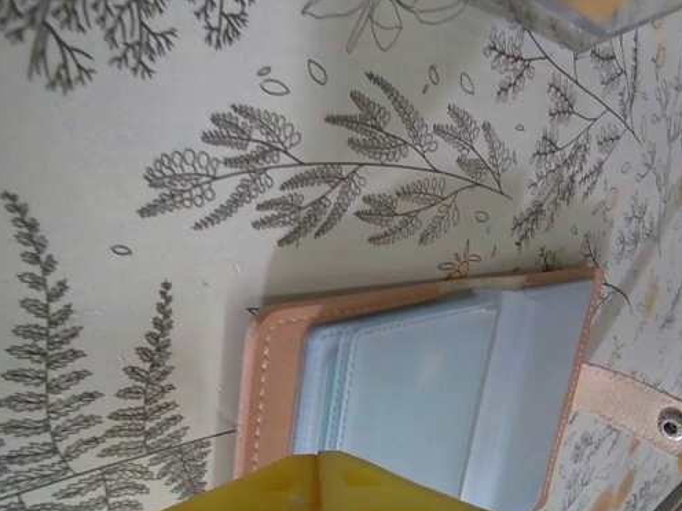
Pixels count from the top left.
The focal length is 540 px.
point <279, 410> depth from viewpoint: 107 mm
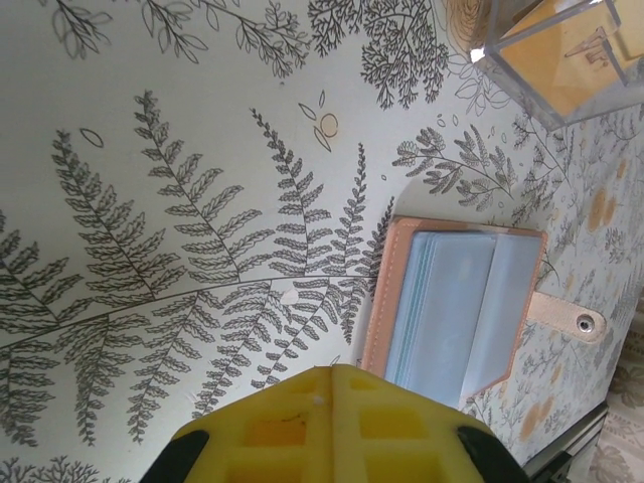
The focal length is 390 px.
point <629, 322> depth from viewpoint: 583 mm
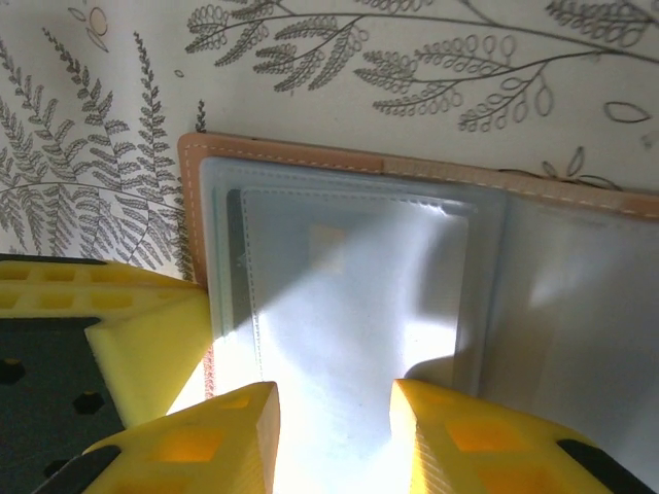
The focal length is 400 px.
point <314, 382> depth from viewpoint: 108 mm
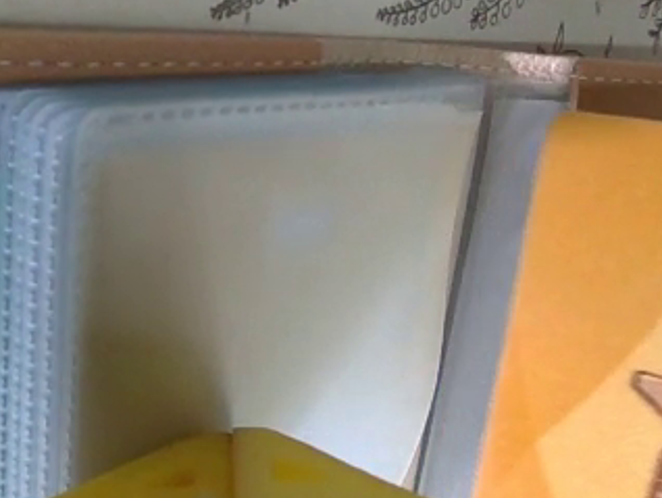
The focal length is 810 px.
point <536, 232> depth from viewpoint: 114 mm
